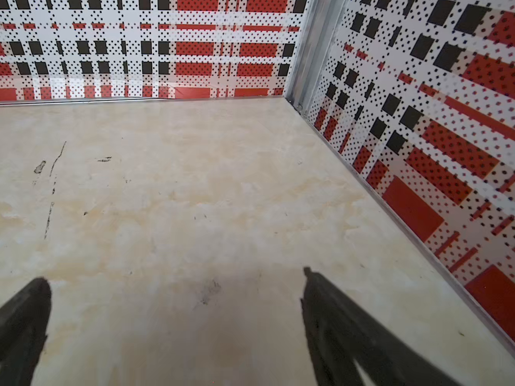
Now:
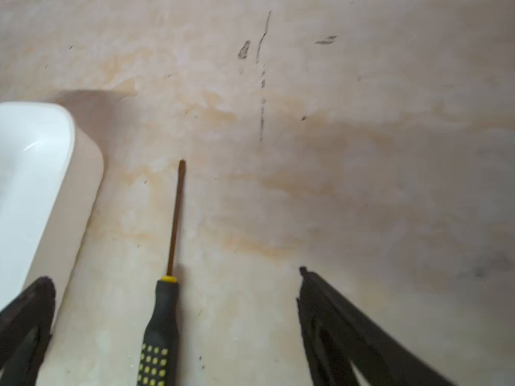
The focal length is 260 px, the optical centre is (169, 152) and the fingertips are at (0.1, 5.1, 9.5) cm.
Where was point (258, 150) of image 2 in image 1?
[41, 247]
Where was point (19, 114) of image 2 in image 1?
out of view
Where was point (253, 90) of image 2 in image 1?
[43, 196]
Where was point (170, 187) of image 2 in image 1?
out of view
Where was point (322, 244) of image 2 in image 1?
[93, 322]
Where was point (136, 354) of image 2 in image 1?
out of view
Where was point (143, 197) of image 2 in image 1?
out of view
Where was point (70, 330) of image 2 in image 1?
out of view
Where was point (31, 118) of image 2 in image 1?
out of view
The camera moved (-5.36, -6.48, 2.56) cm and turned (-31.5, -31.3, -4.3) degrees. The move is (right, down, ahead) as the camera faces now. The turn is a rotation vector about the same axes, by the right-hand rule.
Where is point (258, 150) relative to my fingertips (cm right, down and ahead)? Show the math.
In image 1: (41, 247)
Lens distortion: small
With the camera's turn undone = (41, 247) rotated by (31.5, 31.3, 4.3) degrees = (196, 91)
Shift in x = 196 - 258 = -62 px
Pixels from centre = 196 - 169 = 27 px
Depth = (focal length × move right - pixels from centre × move ahead) / shift = (260 × (-5.36) - 27 × 2.56) / (-62) = (-1393.6 - 69.12) / (-62) = -1462.72 / (-62) = 23.6 cm
Right of the camera = (x - centre x) × depth / focal length = (258 - 169) × 23.6 / 260 = 8.1 cm
Down from the camera = (y - centre y) × depth / focal length = (150 - 152) × 23.6 / 260 = -0.2 cm
From the fingertips = (right, down, depth) - fingertips = (8.1, -0.2, 23.6) - (0.1, 5.1, 9.5) = (8.0, -5.3, 14.1) cm
Between the fingers? no
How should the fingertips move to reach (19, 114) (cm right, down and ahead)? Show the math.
In image 1: out of view, so can't triangulate
Estimated depth ≈ 28.6 cm
Right of the camera ≈ -16.6 cm
Down from the camera ≈ -3.9 cm
From the fingertips = (right, down, depth) - fingertips = (-16.6, -3.9, 28.6) - (0.1, 5.1, 9.5) = (-16.7, -9.0, 19.1) cm
Between the fingers? no
